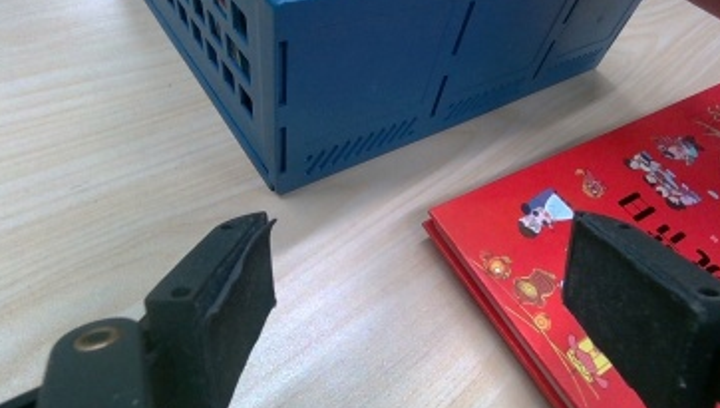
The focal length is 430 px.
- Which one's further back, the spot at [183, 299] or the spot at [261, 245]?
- the spot at [261, 245]
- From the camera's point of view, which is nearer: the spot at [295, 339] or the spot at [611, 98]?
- the spot at [295, 339]
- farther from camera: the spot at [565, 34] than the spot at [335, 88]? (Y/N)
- Y
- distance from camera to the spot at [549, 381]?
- roughly 14.4 centimeters
